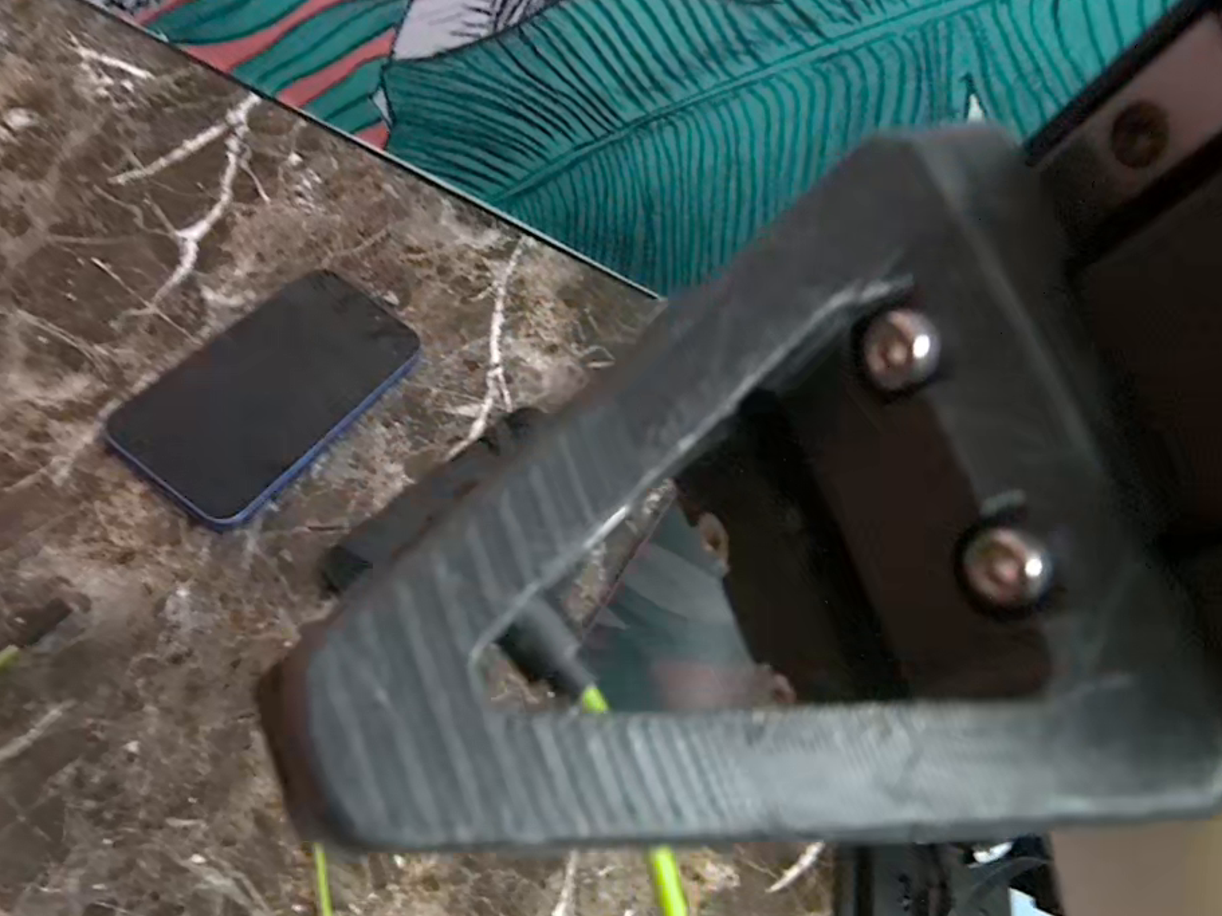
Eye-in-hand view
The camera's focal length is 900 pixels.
Operator: I need the width of the dark phone. Report lengths in centimetres.
Robot: roughly 7 cm
